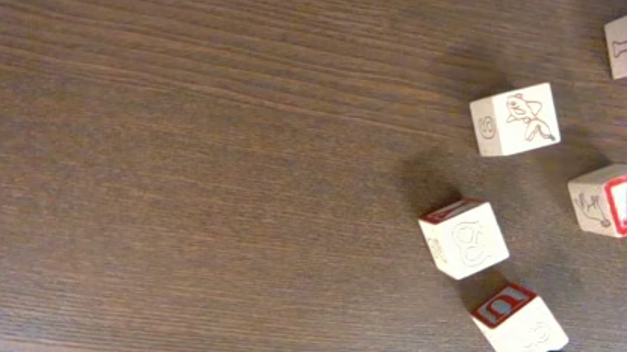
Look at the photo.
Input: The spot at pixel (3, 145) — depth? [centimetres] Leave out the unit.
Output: 25.3
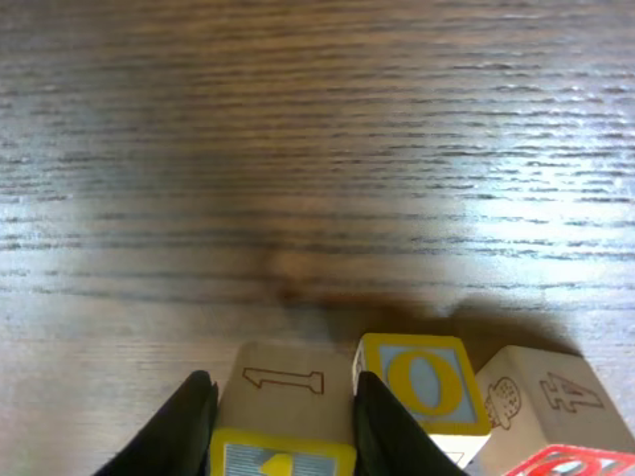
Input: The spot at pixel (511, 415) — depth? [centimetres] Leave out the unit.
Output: 12.4
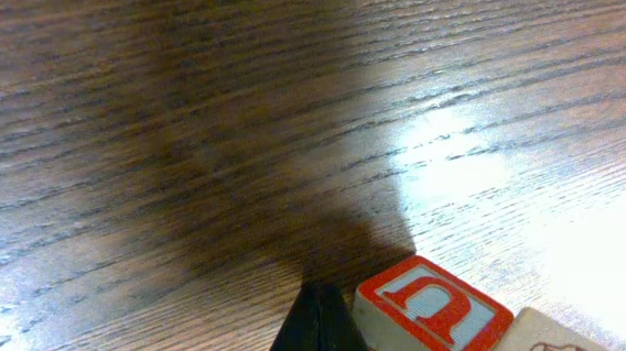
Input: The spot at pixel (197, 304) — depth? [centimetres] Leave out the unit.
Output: 8.4
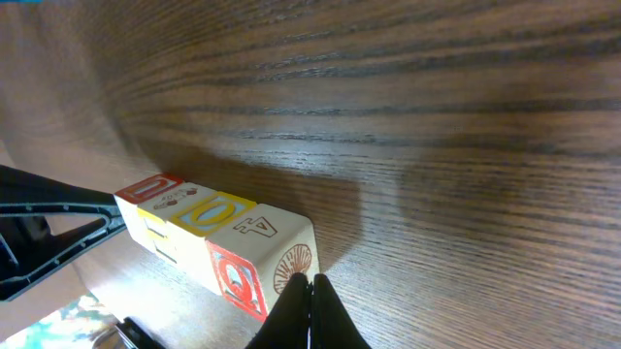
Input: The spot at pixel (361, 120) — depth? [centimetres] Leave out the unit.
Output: 9.1
